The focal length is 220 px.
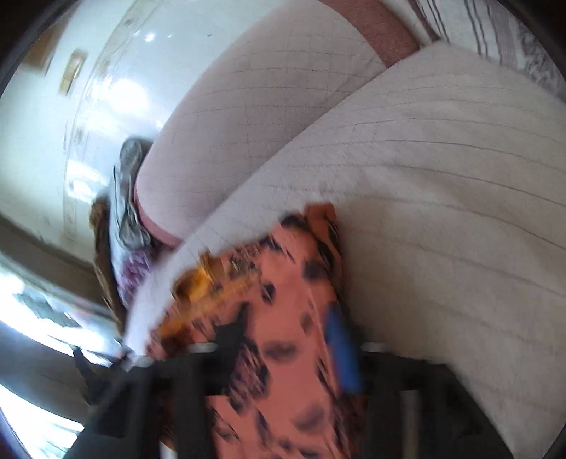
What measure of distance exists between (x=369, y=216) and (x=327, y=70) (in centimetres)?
27.8

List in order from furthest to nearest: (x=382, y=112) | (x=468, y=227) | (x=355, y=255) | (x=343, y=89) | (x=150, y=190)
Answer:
(x=150, y=190)
(x=343, y=89)
(x=382, y=112)
(x=355, y=255)
(x=468, y=227)

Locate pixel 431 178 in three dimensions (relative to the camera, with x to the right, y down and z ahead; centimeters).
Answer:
(12.2, -5.8, 14.7)

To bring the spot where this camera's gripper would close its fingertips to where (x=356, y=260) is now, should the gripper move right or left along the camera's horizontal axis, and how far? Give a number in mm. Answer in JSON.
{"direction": "right", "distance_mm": 56}

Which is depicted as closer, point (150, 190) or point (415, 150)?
point (415, 150)

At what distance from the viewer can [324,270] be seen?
0.12m

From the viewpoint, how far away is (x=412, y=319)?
0.12 m

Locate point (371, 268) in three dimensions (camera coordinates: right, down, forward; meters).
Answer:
(0.066, 0.016, 0.161)

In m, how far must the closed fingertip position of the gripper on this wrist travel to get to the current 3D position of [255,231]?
0.18

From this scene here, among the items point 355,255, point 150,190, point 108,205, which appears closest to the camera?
point 355,255

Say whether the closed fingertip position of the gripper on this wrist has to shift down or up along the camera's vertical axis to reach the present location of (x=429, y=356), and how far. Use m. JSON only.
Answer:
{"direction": "down", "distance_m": 0.033}

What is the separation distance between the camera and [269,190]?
32.2 cm

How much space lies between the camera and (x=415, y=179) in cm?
15.8

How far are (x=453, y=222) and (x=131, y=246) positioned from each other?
729 millimetres

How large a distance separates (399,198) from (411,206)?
14 mm

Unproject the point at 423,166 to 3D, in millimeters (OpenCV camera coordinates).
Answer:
(121, -73, 156)

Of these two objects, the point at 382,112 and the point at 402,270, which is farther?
the point at 382,112

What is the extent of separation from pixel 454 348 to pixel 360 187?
0.540ft

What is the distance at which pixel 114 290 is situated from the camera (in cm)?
68.3

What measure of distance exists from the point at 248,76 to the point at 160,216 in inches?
15.59

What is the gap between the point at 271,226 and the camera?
27.6 cm

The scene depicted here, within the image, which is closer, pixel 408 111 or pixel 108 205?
pixel 408 111

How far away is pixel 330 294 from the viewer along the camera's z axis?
0.353ft

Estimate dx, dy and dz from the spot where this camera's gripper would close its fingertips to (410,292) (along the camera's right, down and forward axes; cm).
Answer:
(8.4, -0.6, 0.2)

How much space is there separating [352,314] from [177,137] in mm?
453

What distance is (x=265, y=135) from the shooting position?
1.148 feet

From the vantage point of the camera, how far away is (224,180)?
1.370 feet
